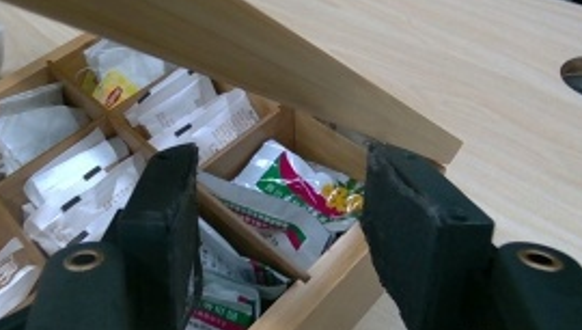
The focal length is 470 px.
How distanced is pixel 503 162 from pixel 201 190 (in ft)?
0.657

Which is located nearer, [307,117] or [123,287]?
[123,287]

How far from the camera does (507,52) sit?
376 mm

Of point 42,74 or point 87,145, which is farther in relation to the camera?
point 42,74

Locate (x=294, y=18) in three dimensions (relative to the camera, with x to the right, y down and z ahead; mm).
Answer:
(2, -132, 419)

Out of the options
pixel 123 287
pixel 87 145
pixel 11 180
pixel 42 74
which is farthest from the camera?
pixel 42 74

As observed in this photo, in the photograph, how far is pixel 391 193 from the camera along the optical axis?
85mm

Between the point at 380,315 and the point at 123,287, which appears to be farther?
the point at 380,315

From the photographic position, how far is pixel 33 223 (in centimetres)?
21.3

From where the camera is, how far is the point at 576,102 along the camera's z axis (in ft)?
1.112

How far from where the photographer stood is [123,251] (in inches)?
2.74

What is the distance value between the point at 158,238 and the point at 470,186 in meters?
0.260

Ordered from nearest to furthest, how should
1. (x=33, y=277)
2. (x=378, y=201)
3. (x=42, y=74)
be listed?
(x=378, y=201) → (x=33, y=277) → (x=42, y=74)

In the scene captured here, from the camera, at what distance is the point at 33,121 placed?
0.789 ft

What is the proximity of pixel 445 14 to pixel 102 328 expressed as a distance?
41.9 cm

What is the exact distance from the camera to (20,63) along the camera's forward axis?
0.395m

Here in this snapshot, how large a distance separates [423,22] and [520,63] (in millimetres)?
84

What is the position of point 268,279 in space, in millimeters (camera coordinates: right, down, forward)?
(-9, 42, 176)

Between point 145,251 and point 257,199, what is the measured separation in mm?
130

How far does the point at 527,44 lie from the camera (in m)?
0.382

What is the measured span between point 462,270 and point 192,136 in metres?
0.189

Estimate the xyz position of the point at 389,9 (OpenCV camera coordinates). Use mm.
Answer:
(85, -138, 421)

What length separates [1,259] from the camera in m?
0.219
